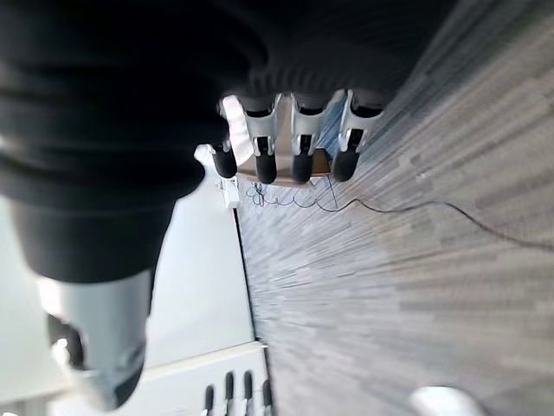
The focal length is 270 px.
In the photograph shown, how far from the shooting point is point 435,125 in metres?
0.76

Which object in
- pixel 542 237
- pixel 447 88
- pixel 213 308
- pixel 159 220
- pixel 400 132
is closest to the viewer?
pixel 159 220

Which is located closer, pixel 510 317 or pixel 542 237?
pixel 542 237

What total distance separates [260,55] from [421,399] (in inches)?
46.06

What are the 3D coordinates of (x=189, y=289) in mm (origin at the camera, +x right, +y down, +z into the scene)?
(-692, 629, 2511)

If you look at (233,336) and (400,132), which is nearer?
(400,132)

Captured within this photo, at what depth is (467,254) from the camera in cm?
72.8

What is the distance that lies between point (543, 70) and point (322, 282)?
111.4cm

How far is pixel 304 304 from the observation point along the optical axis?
1624 mm

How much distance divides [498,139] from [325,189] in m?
0.72

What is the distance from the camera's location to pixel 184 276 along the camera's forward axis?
99.24 inches

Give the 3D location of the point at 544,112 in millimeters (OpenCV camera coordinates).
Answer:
(565, -221, 543)

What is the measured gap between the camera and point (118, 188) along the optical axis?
0.201ft

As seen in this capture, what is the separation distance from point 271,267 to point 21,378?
2199mm

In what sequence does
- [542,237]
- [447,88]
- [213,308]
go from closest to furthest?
[542,237] → [447,88] → [213,308]

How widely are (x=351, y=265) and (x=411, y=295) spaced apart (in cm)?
30.2

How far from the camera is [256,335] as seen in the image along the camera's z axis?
2579mm

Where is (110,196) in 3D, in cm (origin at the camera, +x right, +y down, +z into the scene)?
(-3.4, -0.6, 6.1)

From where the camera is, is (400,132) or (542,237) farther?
(400,132)

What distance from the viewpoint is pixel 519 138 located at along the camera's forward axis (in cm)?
58.9

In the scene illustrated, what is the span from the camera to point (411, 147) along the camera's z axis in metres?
0.84

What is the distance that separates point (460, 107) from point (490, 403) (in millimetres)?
759

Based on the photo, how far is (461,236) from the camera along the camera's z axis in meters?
0.74
